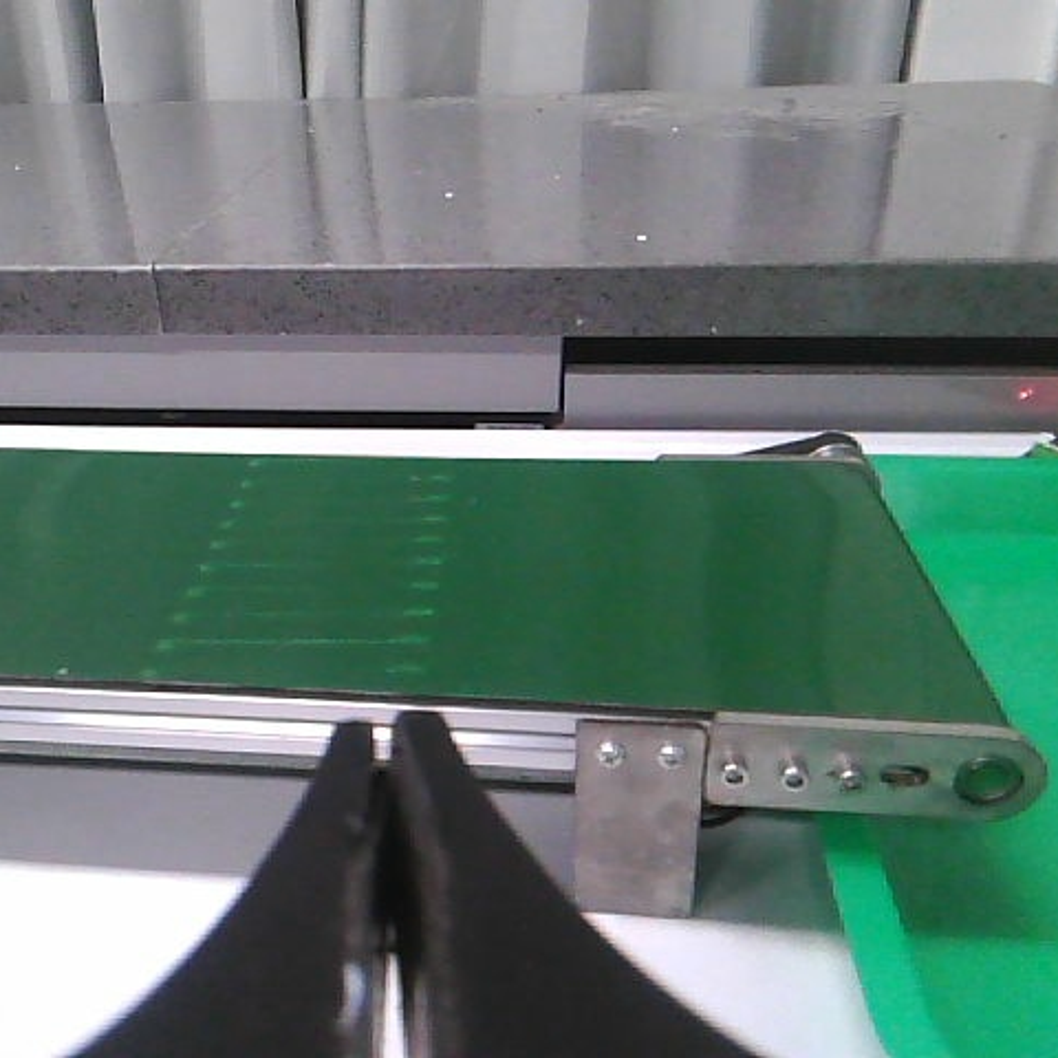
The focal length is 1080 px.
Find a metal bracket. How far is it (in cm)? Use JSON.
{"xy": [638, 765], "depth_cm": 29.4}
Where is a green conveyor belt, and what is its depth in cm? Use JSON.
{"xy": [966, 915], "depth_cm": 31.0}
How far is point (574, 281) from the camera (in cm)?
56.5
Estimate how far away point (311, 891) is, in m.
0.080
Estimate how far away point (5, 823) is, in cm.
36.4
